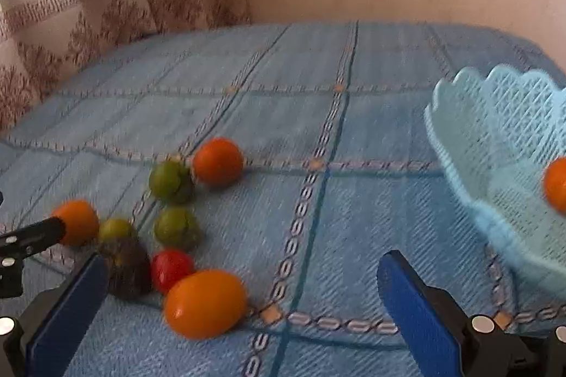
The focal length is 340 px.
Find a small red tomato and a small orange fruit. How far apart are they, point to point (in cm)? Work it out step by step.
Small red tomato: pixel (172, 265), depth ≈ 18.4 cm
Small orange fruit: pixel (217, 164), depth ≈ 24.6 cm
Offset in the image plane ≈ 6.2 cm
Depth offset = 24.6 − 18.4 = 6.2 cm
Straight-line distance = √(offset in the image plane² + depth offset²) = √(6.2² + 6.2²) = 8.8 cm
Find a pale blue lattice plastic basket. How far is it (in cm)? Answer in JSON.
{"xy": [496, 130], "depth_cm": 20.4}
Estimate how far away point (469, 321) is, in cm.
6.3
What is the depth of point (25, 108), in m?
0.506
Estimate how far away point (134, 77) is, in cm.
48.8
